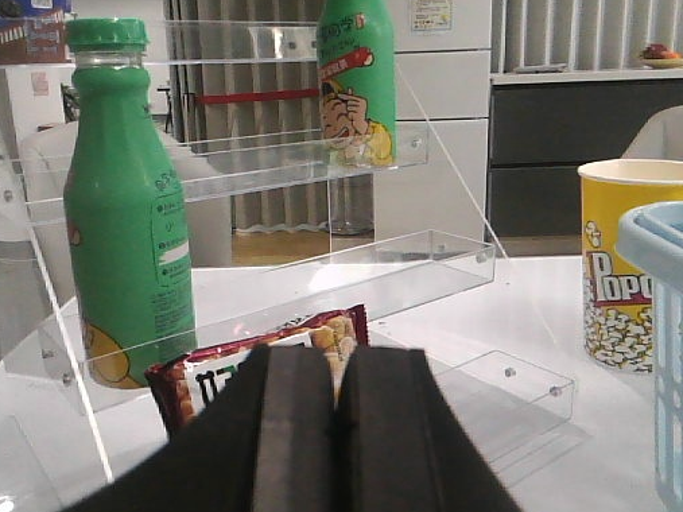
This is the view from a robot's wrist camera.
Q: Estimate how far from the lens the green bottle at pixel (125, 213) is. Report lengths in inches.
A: 14.0 inches
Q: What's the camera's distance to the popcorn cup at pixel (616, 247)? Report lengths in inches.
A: 14.7 inches
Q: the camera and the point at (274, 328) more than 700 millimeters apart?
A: no
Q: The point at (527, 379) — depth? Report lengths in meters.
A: 0.593 meters
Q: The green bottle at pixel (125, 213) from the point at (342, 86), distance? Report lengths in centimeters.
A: 24.5 centimeters
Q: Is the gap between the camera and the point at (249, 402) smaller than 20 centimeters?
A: yes
